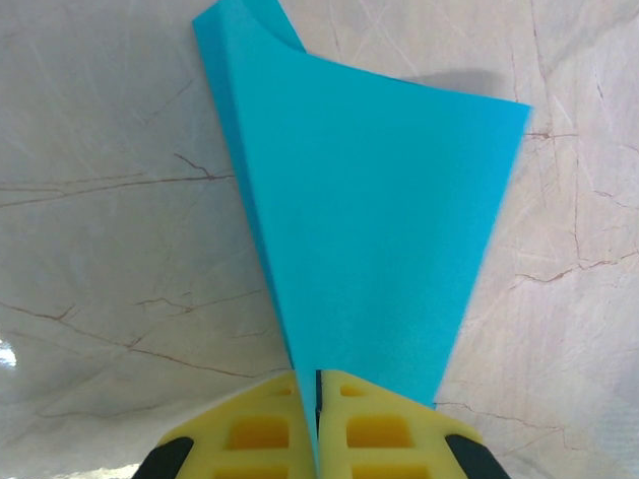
The picture puts the teal paper at (371,242) at a depth of 0.100 m.
The distance between the lens and the spot at pixel (334,163) is 0.089 m.
Along the camera's viewing axis, the spot at pixel (66,29) is 0.062 m out.
